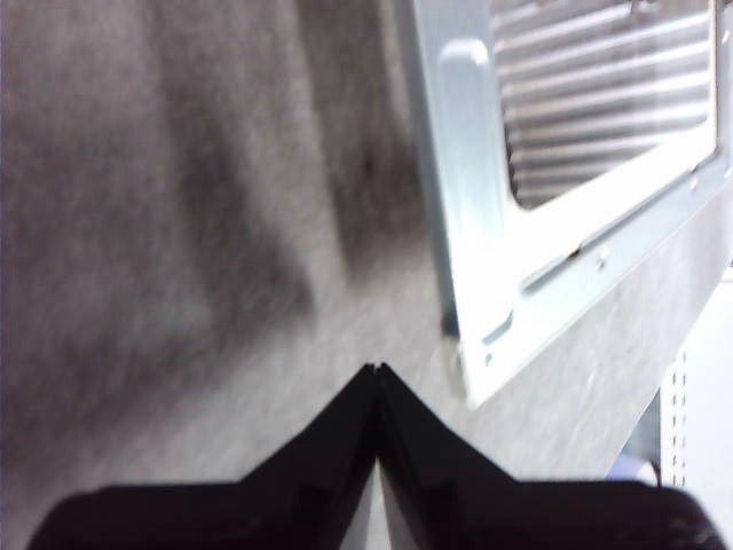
How far into the scene is the spot at pixel (233, 174), counting from the camera? Answer in mm.
Answer: Somewhere near 130 mm.
Could you estimate how far the spot at pixel (397, 291) is from the camera? Answer in mm.
Answer: About 179 mm from the camera.
Which of the spot at pixel (267, 466) or the spot at pixel (291, 385) is the shorter distance from the camera?
Answer: The spot at pixel (267, 466) is nearer the lens.
Taking the spot at pixel (296, 488) as the closer one, how much farther is the spot at pixel (112, 338)? Answer in mm.
Answer: Around 51 mm deeper.
Checking: how far is the spot at pixel (291, 385) from the spot at pixel (91, 222)? Answer in mm.
Answer: The distance is about 69 mm.
For this image, is the spot at pixel (91, 222) less than 67 mm away from the camera?
Answer: no
Q: distance between the spot at pixel (233, 174) and the spot at pixel (267, 466)? Answer in mm.
Answer: About 75 mm apart.
